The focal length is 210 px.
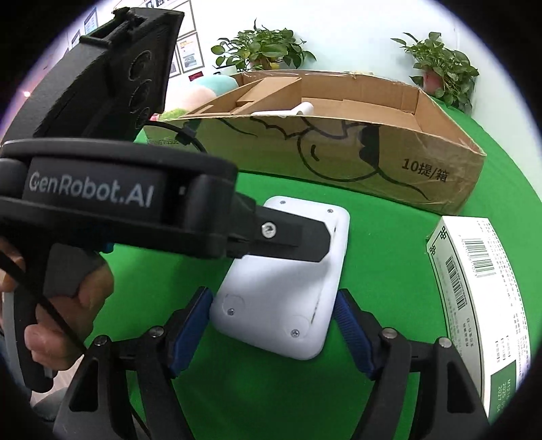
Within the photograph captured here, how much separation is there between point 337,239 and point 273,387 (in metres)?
0.090

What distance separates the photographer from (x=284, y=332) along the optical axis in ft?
0.298

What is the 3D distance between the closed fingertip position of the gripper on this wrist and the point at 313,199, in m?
0.086

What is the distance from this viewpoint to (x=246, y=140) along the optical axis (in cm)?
17.5

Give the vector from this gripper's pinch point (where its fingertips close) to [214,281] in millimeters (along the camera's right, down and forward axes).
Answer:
(-40, -4, 4)

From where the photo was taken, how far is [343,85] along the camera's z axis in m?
0.338

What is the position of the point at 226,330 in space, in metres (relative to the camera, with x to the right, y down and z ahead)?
(-0.023, 0.049, 0.096)

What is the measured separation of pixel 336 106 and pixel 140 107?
0.362 meters

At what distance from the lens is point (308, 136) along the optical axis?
0.150m

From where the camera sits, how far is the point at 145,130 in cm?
20.6

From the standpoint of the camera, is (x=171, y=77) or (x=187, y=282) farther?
(x=171, y=77)

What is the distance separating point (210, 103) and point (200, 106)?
0.071 ft

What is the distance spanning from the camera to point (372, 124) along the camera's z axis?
0.393ft

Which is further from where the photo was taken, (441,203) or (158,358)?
(441,203)

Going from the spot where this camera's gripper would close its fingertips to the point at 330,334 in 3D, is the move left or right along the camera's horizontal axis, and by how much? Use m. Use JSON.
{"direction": "right", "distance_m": 0.031}

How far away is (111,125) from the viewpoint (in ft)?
0.225

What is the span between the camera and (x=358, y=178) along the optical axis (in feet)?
0.529

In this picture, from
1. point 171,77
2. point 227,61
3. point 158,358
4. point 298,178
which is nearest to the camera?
point 158,358

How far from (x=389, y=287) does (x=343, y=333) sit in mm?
48

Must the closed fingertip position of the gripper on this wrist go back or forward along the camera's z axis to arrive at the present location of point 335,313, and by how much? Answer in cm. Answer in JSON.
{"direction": "back", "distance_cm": 2.5}

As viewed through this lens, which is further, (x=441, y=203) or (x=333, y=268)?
(x=441, y=203)

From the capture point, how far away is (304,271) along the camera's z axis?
0.106m

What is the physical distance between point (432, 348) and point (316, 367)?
6.0 centimetres

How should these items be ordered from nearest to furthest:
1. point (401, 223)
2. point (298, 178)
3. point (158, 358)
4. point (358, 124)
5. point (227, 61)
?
point (158, 358) < point (358, 124) < point (401, 223) < point (298, 178) < point (227, 61)

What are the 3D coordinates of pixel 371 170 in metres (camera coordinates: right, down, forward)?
(0.079, -0.051, 0.149)

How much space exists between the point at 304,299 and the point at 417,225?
120 millimetres

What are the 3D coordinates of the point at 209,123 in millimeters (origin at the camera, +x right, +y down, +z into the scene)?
(-60, -105, 172)
